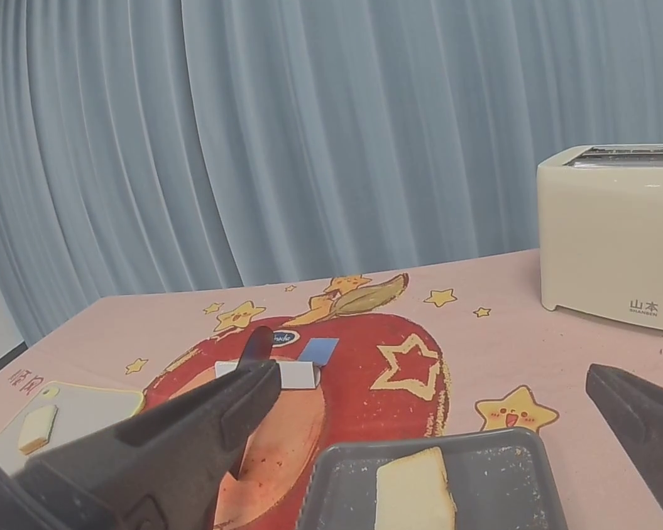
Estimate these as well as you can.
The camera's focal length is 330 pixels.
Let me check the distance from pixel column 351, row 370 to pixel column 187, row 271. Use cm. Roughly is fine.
118
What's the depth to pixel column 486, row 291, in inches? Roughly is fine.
15
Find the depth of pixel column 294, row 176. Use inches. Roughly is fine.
42
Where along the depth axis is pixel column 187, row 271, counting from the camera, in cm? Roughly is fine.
135
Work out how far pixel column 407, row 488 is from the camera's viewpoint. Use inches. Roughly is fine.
7
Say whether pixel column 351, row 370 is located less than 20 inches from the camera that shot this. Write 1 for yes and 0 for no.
1
